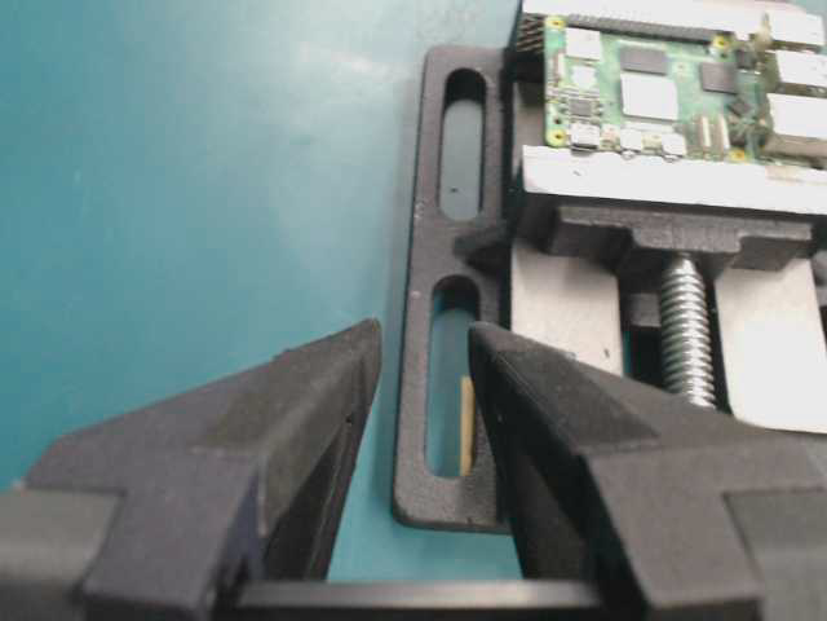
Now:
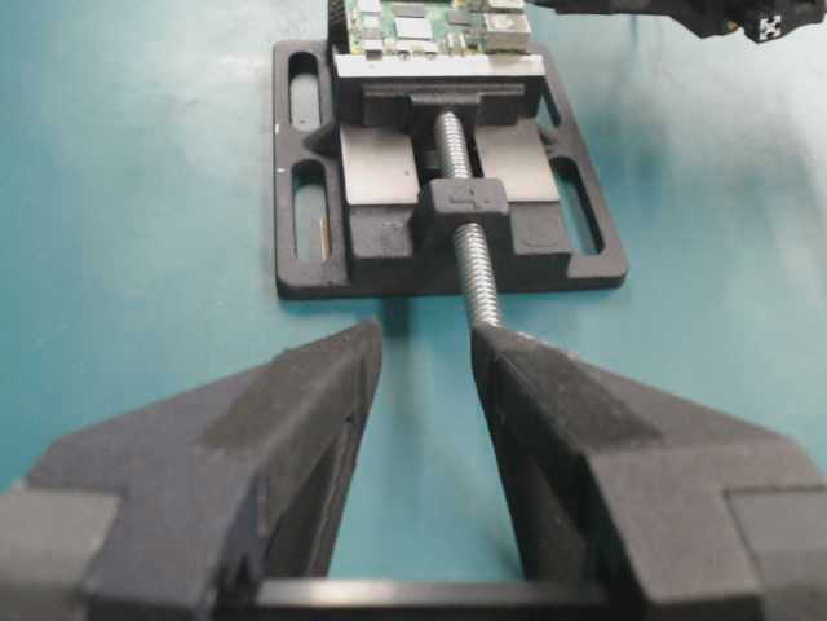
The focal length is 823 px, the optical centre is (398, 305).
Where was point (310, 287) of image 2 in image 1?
[441, 523]
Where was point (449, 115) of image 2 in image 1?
[687, 268]
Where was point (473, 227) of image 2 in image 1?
hidden
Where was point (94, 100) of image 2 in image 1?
[170, 122]
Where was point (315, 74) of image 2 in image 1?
[481, 106]
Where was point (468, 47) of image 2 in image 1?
[732, 146]
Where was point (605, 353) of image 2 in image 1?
out of view
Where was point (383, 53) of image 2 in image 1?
[598, 149]
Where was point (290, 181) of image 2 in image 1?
[427, 313]
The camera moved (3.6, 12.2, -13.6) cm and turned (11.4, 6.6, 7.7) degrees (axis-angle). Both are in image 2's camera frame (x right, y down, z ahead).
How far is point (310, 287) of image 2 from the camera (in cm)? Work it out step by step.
Same point in image 1: (441, 523)
Lens distortion: small
With the camera's turn undone = (441, 523) rotated by (-11.4, -6.6, -7.7) degrees = (388, 708)
Parallax in y = 708 − 287 = 421 px
Pixels from centre = 708 − 305 = 403 px
Depth = (focal length × move down − pixels from centre × move ahead) ÷ parallax = (823 × 12.2 − 403 × (-13.6)) ÷ 421 = (10040.6 − (-5480.8)) ÷ 421 = 15521.4 ÷ 421 = 36.9 cm
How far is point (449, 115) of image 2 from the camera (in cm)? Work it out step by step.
Same point in image 1: (687, 268)
Lens distortion: small
With the camera's turn undone = (687, 268) rotated by (-11.4, -6.6, -7.7) degrees = (589, 400)
Parallax in y = 400 − 115 = 285 px
Pixels from centre = 400 − 305 = 95 px
Depth = (focal length × move down − pixels from centre × move ahead) ÷ parallax = (823 × 12.2 − 95 × (-13.6)) ÷ 285 = (10040.6 − (-1292)) ÷ 285 = 11332.6 ÷ 285 = 39.8 cm
